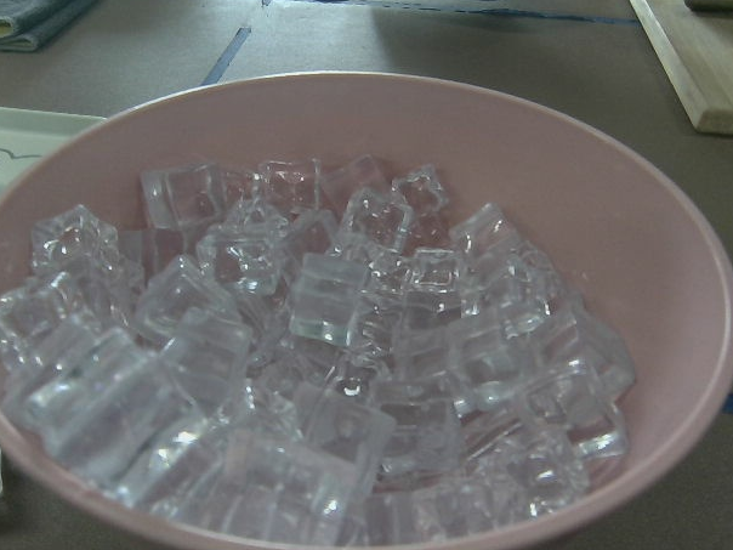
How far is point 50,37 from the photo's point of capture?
45.9 cm

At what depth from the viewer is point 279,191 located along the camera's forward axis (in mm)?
225

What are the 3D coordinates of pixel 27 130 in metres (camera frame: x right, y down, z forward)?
(-0.217, -0.092, 0.360)

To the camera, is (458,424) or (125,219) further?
(125,219)

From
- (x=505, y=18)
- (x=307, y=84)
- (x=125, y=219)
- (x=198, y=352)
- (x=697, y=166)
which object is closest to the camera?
(x=198, y=352)

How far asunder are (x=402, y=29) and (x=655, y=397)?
42.1cm

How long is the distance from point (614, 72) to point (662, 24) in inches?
2.87

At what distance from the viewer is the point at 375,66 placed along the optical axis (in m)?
0.44

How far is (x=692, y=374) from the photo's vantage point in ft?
0.47

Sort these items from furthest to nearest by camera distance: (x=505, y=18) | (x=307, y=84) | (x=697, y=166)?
(x=505, y=18)
(x=697, y=166)
(x=307, y=84)

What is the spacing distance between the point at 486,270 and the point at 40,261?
138 millimetres

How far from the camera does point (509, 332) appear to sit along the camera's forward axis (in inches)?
6.86

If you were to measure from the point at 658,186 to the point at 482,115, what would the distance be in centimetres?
7.0

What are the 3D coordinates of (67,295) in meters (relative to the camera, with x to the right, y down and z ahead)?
(-0.077, 0.005, 0.146)

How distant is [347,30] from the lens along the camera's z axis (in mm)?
486

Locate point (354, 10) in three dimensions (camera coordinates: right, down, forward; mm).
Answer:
(-11, -241, 518)

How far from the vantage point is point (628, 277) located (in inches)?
7.20

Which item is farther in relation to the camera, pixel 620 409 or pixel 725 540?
pixel 725 540

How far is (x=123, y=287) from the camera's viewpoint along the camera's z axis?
0.17m

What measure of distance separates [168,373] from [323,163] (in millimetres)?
129

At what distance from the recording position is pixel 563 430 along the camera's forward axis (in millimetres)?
142

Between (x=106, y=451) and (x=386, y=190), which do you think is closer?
(x=106, y=451)

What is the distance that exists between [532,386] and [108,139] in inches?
6.02
